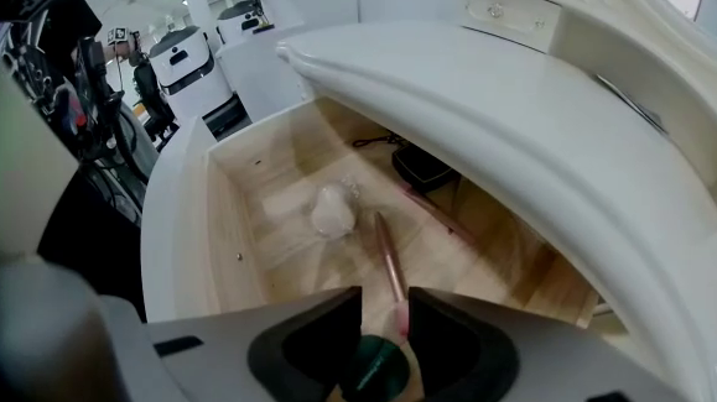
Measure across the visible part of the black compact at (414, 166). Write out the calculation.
Real size ≈ 7.4 cm
Edge pixels: (393, 152), (443, 186)
Size in the image = √((443 - 393)² + (186 - 152)²) = 60 px
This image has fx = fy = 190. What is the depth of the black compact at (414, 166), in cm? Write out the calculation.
Depth = focal length · real size / size in the image = 190 · 7.4 / 60 = 23.4 cm
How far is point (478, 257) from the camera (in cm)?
16.8
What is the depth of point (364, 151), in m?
0.259
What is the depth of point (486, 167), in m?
0.063
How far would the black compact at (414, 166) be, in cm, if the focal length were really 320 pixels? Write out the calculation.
Depth = focal length · real size / size in the image = 320 · 7.4 / 60 = 39.5 cm
